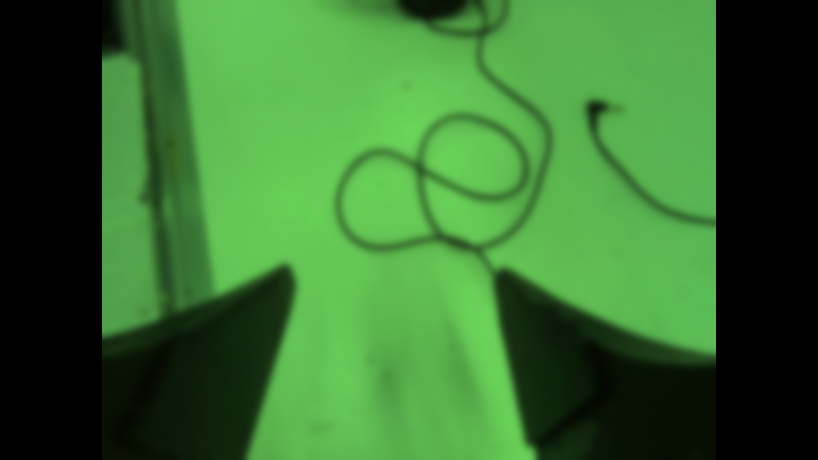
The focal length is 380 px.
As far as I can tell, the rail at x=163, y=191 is 0.314m from the camera.
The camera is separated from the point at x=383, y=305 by 0.264m.
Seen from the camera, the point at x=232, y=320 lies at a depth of 0.098m.
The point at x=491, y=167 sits 0.291m from the camera.
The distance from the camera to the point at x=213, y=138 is 0.323m.
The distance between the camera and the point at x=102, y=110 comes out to 0.343m.
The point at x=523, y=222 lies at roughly 0.274m from the camera.
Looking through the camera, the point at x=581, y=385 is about 0.080m away.
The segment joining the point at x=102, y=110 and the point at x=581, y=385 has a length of 0.440m.
